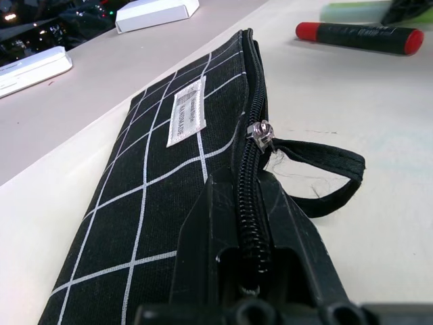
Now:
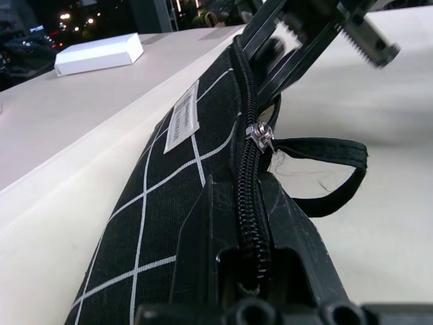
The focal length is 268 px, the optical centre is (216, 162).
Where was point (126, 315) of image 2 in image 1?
on the gripper
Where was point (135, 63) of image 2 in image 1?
[192, 17]
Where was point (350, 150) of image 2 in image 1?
on the gripper
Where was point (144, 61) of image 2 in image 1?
[199, 15]
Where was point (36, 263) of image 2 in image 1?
hidden
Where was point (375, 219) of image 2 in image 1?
out of view
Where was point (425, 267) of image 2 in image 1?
out of view
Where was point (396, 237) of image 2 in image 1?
out of view
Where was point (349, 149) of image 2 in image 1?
on the gripper
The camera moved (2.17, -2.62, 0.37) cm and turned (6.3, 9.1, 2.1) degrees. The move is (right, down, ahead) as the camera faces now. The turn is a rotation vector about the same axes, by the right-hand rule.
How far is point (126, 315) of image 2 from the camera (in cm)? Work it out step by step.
Match in image 1: it moves with the camera, so can't triangulate
Depth ≈ 10.1 cm
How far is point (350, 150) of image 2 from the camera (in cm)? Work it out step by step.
Match in image 1: it moves with the camera, so can't triangulate
Depth ≈ 9.5 cm
